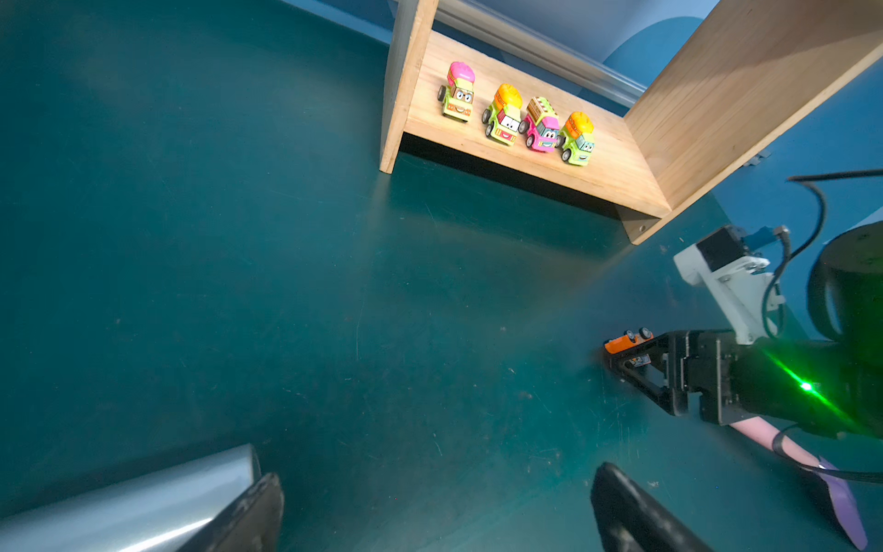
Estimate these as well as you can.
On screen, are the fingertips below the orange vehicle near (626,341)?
yes
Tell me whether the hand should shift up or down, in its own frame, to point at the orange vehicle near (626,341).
down
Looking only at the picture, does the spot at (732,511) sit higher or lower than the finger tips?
lower
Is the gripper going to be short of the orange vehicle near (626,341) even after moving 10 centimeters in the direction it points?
yes
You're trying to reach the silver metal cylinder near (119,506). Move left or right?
left
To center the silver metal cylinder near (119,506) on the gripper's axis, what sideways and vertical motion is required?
left by 14 centimeters, down by 5 centimeters
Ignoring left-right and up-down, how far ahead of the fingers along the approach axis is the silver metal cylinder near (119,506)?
2 centimeters
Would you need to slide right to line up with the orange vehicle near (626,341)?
yes
